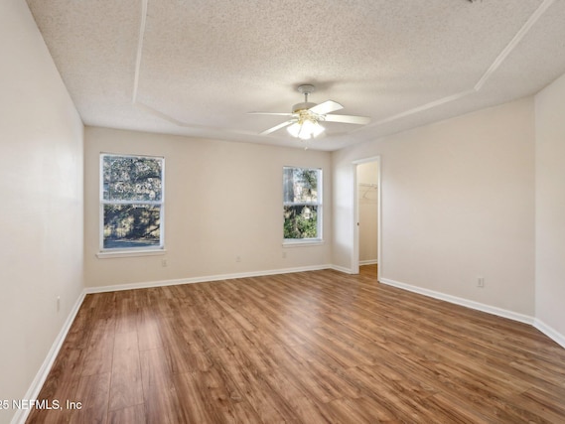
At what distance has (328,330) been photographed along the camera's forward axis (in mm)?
3223

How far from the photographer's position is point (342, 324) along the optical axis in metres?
3.39

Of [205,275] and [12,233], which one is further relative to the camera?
[205,275]

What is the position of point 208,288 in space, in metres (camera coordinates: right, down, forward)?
(-1.19, 1.22, 5.00)

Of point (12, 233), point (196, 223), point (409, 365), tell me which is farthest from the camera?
point (196, 223)

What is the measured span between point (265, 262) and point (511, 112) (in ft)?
14.6

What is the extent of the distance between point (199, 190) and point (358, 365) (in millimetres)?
3970

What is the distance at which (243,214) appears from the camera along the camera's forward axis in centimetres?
585

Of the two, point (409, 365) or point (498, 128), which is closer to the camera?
point (409, 365)

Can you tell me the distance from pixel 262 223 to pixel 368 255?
280 centimetres

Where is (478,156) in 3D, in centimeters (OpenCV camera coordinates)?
(248, -70, 387)

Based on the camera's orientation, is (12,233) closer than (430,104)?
Yes

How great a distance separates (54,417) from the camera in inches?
74.6

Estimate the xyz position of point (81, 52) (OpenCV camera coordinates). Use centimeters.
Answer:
(-163, -130, 257)

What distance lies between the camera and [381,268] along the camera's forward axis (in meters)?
5.34

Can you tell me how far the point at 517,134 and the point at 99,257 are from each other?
5.82 meters

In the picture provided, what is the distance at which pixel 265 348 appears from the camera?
2.82m

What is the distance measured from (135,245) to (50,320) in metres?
2.62

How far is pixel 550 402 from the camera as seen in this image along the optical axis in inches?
77.3

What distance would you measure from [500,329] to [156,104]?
15.2 ft

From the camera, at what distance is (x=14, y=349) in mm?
1766

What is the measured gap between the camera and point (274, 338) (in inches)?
120

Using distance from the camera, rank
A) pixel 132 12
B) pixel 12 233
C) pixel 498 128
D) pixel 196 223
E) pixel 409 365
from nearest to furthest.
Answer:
pixel 12 233
pixel 132 12
pixel 409 365
pixel 498 128
pixel 196 223
